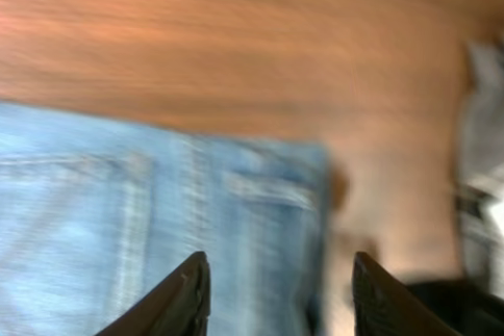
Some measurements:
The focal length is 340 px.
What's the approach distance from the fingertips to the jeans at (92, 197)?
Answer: 12 cm
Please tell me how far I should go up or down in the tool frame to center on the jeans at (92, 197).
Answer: Down by 6 cm
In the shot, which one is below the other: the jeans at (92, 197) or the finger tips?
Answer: The finger tips
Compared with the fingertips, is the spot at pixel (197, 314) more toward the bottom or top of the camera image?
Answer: Bottom
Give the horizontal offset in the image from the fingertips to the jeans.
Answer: Left by 13 cm
